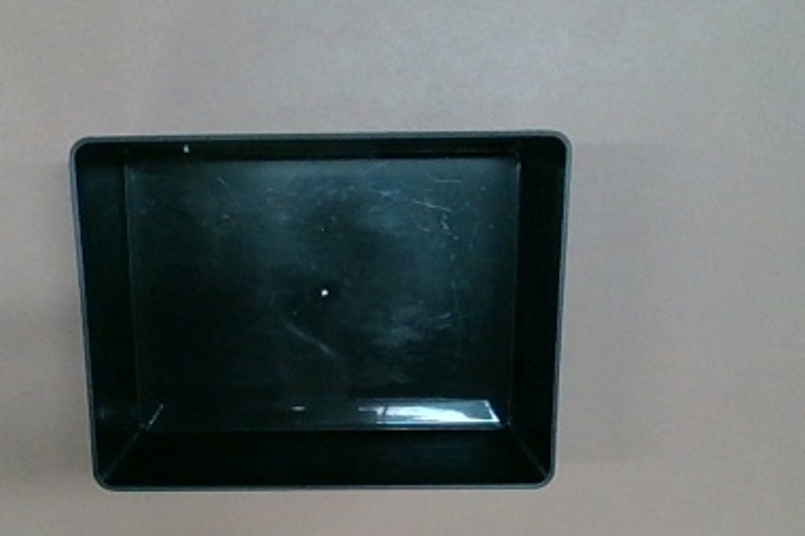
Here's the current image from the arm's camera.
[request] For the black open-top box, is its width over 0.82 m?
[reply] No
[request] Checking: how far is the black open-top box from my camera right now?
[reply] 0.647 m
